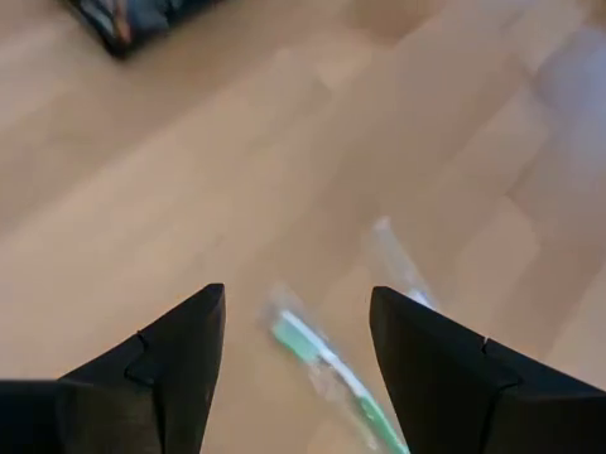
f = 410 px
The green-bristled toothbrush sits 23.4cm from the camera.
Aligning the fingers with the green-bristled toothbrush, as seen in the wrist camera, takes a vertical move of 8.1cm down.
